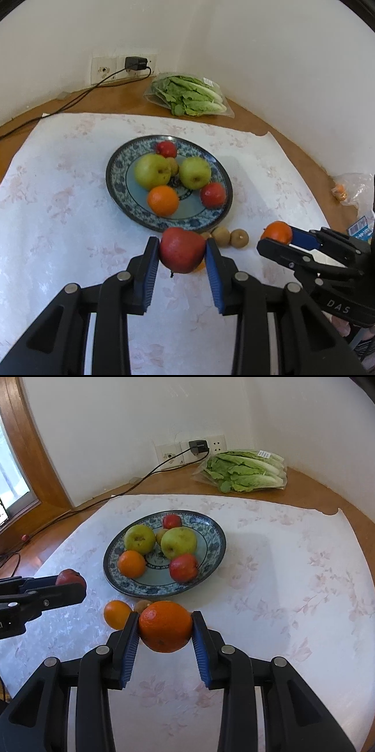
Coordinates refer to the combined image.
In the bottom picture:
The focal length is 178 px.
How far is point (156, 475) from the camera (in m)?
0.524
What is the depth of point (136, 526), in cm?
23.7
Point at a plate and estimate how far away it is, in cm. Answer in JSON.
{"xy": [220, 541], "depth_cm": 22.8}
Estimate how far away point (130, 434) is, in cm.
43.0
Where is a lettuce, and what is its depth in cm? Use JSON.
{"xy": [244, 469], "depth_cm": 32.1}
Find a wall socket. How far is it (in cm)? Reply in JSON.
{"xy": [217, 444], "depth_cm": 50.9}
